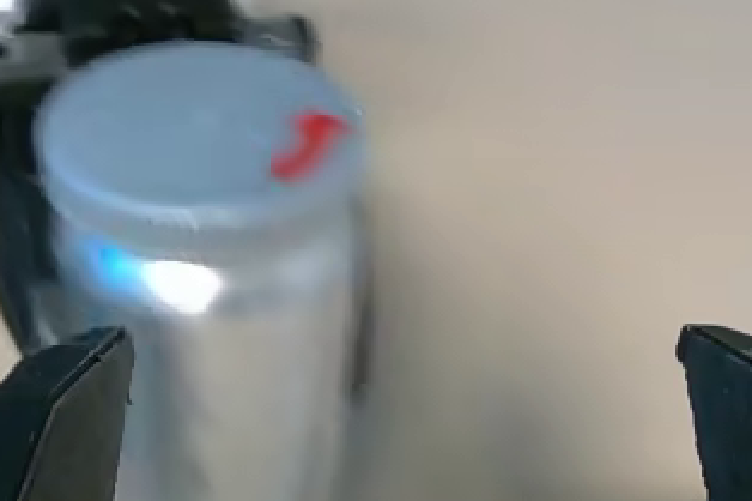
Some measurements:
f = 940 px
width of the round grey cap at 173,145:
5 centimeters.
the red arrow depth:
14 centimeters.
